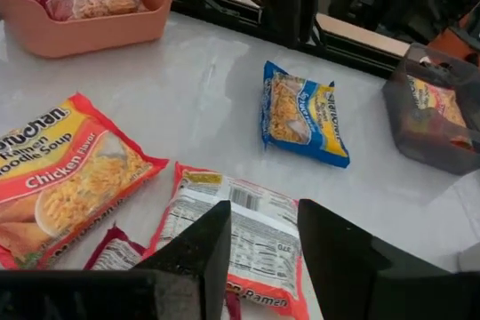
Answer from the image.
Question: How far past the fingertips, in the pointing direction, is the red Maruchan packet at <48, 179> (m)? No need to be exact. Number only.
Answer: 0.11

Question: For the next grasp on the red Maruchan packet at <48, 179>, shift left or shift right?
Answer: left

